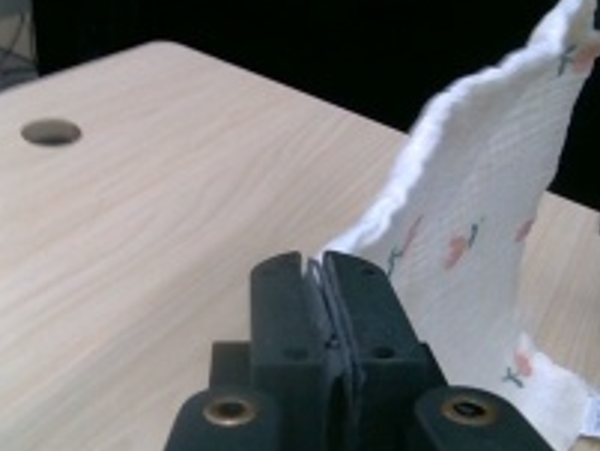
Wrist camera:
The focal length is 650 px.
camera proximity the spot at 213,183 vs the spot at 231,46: the spot at 213,183
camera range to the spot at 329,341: 9.0cm
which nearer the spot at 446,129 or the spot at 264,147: the spot at 446,129
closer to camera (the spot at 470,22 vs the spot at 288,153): the spot at 288,153
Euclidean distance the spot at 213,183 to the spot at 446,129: 35.1cm
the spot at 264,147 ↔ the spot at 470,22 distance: 65.5cm
